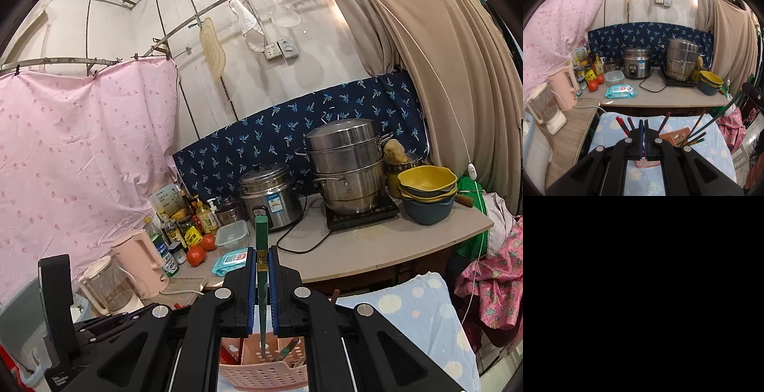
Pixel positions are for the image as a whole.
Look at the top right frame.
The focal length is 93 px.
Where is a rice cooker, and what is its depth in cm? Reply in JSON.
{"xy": [637, 62], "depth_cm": 67.8}
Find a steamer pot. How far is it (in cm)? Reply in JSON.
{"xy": [682, 58], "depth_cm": 57.6}
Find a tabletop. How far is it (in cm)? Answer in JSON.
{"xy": [666, 98], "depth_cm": 59.2}
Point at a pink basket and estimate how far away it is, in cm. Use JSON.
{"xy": [673, 138], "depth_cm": 28.5}
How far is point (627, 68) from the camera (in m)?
0.720
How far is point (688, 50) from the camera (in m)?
0.524
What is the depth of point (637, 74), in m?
0.734
